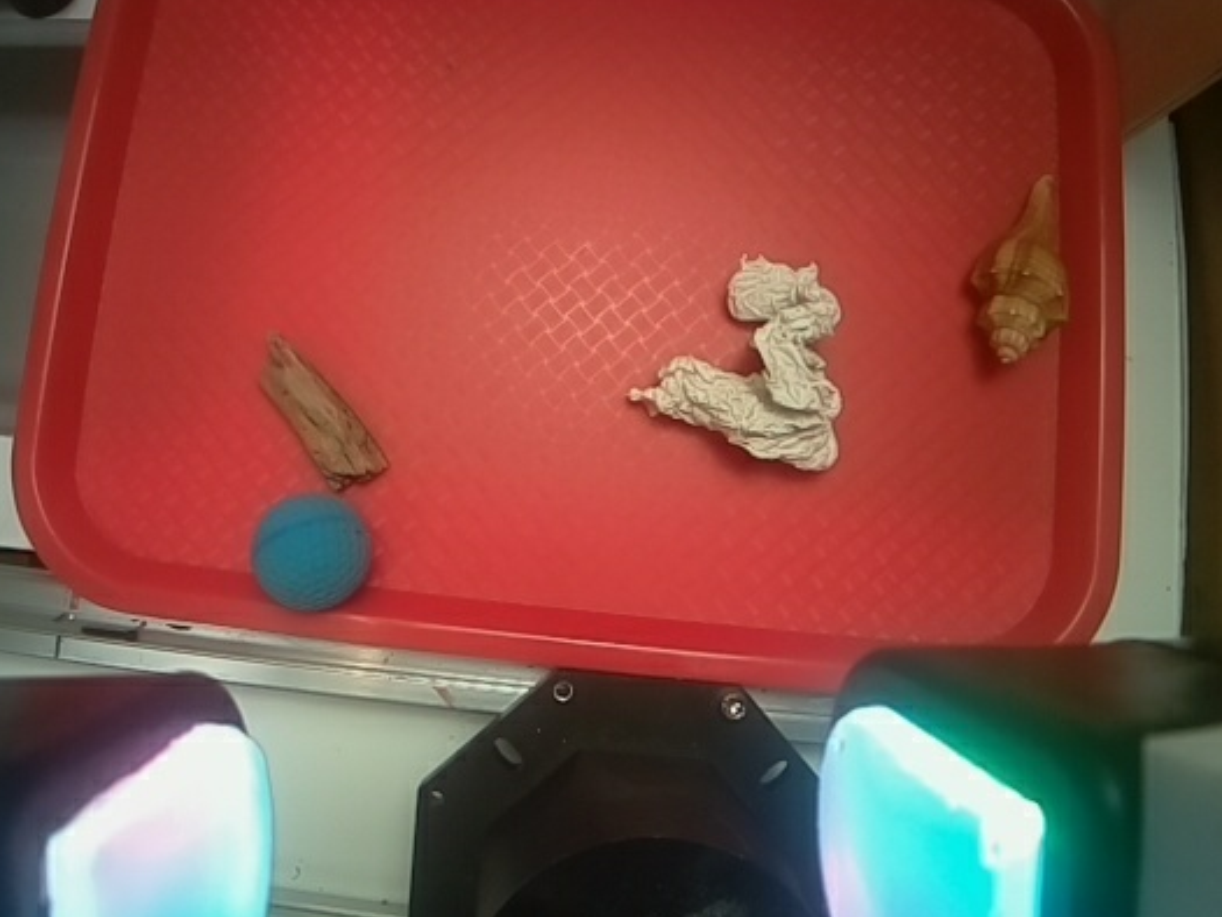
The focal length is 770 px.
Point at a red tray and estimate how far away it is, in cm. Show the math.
Position in the image: (513, 80)
Edge pixels: (55, 221), (1122, 334)
Size in the image = sqrt((1122 - 55)^2 + (334 - 221)^2) = 1073 px
Actual size ≈ 40.7 cm
Distance from the camera = focal length * actual size / size in the image = 770 * 40.7 / 1073 = 29.2 cm
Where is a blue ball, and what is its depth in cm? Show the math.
Position in the image: (313, 548)
Edge pixels: (252, 552), (371, 552)
Size in the image = 371 - 252 = 119 px
Actual size ≈ 3.9 cm
Distance from the camera = focal length * actual size / size in the image = 770 * 3.9 / 119 = 25.2 cm
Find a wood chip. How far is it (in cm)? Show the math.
Position in the image: (327, 415)
Edge pixels: (268, 349), (367, 481)
Size in the image = sqrt((367 - 268)^2 + (481 - 349)^2) = 165 px
Actual size ≈ 6.3 cm
Distance from the camera = focal length * actual size / size in the image = 770 * 6.3 / 165 = 29.4 cm
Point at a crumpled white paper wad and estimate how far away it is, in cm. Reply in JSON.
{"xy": [755, 382], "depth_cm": 27.5}
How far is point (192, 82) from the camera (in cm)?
30.7
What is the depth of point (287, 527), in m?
0.26
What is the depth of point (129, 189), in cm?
30.4
